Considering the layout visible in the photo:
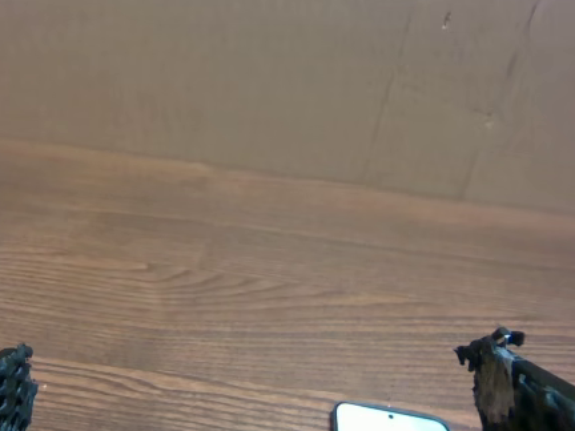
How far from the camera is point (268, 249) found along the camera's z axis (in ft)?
1.475

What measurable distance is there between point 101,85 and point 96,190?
6.47 inches

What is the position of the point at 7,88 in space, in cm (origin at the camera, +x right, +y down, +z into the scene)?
(-38.5, -17.6, 55.5)

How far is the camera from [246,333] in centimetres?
34.0

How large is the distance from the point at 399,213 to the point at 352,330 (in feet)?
0.821

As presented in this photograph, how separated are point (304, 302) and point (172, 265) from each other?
0.412ft

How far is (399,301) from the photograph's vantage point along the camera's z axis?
414mm

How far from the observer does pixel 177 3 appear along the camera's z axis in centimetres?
52.3

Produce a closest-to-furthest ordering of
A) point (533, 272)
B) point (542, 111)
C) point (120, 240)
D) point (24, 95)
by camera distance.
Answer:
point (120, 240) → point (533, 272) → point (24, 95) → point (542, 111)

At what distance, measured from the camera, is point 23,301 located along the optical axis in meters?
0.320

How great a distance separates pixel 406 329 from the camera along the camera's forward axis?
381mm

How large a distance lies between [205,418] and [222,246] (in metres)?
0.198

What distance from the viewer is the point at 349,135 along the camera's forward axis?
61.2 cm

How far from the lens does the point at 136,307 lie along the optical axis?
339 mm

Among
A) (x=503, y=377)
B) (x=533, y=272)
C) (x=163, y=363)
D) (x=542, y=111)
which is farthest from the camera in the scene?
(x=542, y=111)

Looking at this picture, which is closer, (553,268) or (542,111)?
(553,268)

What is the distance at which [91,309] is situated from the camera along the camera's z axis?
1.074 ft

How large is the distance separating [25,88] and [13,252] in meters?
0.302

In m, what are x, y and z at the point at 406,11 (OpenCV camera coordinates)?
(0.143, -0.248, 0.545)

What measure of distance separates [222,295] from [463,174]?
1.412 feet

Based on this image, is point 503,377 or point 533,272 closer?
point 503,377

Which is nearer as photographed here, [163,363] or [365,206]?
[163,363]

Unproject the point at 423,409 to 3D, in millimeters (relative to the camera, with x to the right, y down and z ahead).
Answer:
(94, 135, 310)
